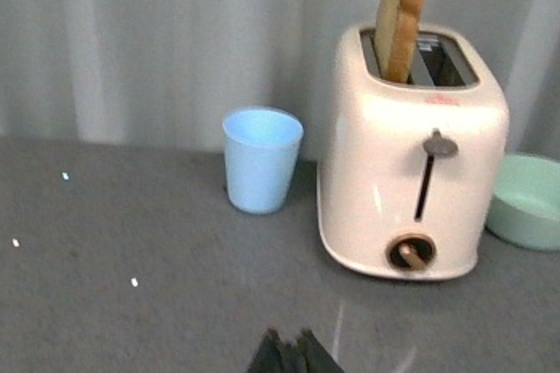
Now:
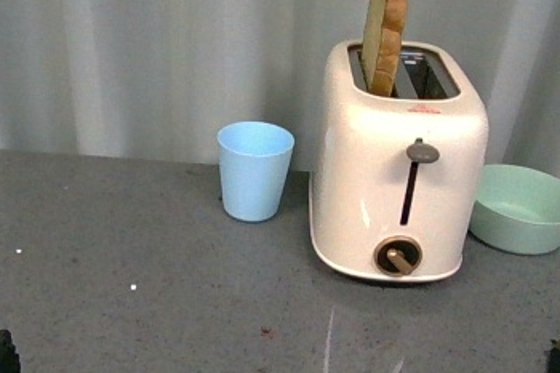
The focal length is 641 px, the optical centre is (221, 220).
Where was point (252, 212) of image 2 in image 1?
[258, 203]
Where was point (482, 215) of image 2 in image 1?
[498, 209]
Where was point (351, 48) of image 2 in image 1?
[363, 33]
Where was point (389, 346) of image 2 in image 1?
[401, 347]
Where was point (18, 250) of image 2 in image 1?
[15, 242]
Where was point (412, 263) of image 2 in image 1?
[425, 260]
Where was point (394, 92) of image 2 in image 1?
[409, 79]
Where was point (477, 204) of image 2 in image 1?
[494, 198]
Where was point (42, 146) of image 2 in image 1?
[41, 132]
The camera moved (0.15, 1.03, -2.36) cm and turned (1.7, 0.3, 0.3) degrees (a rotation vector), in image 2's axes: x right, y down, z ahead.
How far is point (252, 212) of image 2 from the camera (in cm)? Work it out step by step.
Same point in image 1: (258, 203)
Lens distortion: small
Without the rotation = (258, 203) rotated by (-1.7, -0.3, -0.3) degrees = (255, 222)
Shift in y = 222 − 212 = 10 px
Pixels from centre = 222 − 220 = 2 px
Depth = (focal length × move down − pixels from centre × move ahead) / shift = (641 × 1.03 − 2 × (-2.36)) / 10 = (660.23 − (-4.72)) / 10 = 664.95 / 10 = 66.5 cm
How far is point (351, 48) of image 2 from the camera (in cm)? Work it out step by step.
Same point in image 1: (363, 33)
Lens distortion: small
Without the rotation = (363, 33) rotated by (-1.7, -0.3, -0.3) degrees = (357, 53)
Shift in x = 357 − 351 = 6 px, too small to triangulate
Estimated depth ≈ 64.6 cm
